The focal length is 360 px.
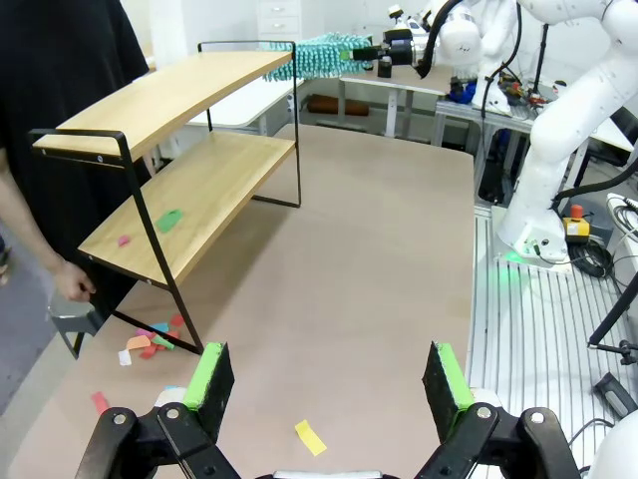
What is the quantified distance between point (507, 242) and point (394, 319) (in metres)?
0.520

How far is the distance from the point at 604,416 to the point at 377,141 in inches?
37.29

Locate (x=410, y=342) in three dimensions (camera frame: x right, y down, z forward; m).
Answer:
(0.135, 0.152, 0.543)

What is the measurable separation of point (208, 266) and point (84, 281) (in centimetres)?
32.3

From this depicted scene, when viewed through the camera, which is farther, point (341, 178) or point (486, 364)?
point (341, 178)

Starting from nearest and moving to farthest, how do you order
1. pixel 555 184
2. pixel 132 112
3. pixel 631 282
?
pixel 132 112
pixel 631 282
pixel 555 184

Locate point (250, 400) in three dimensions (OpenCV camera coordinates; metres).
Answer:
(-0.103, 0.218, 0.470)

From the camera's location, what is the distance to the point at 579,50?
218.5 cm

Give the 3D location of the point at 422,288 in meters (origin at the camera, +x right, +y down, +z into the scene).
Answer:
(0.174, 0.077, 0.625)

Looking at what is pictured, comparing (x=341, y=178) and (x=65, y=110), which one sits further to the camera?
(x=341, y=178)

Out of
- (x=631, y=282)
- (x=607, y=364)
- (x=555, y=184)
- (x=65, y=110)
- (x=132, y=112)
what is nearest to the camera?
(x=132, y=112)

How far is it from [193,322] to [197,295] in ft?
0.193

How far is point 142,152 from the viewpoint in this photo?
0.316 meters

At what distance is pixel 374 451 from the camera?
1.366ft

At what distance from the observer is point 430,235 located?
733mm

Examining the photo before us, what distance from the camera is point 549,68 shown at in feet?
7.813

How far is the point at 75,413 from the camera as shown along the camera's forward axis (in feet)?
1.385

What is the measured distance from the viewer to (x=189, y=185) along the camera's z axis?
57.5 cm

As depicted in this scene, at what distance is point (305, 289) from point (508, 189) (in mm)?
2107

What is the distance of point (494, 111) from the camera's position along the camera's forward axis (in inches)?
65.86

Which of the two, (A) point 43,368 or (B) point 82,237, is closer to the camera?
(B) point 82,237

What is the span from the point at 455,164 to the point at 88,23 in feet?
3.187

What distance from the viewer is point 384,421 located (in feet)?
1.470
